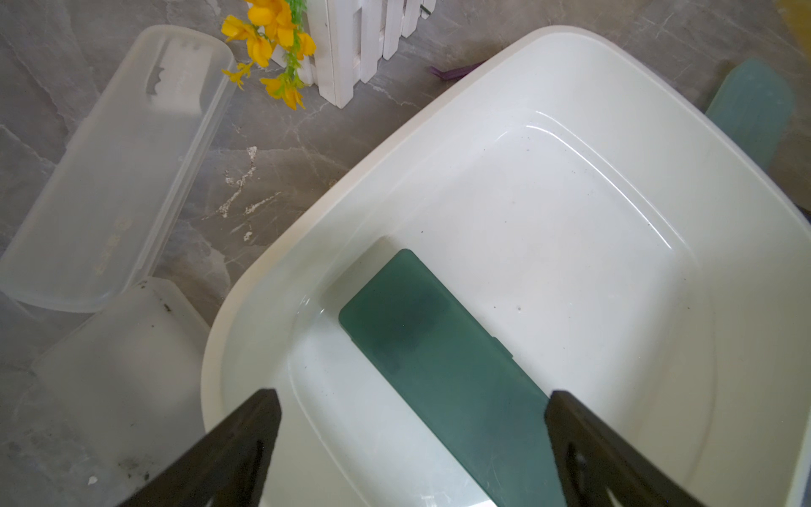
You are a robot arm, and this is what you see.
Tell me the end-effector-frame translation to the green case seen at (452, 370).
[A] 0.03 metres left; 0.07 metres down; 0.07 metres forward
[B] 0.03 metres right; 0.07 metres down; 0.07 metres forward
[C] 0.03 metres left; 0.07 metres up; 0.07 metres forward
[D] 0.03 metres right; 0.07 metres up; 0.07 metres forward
B
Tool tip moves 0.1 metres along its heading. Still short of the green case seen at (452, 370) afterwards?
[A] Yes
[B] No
B
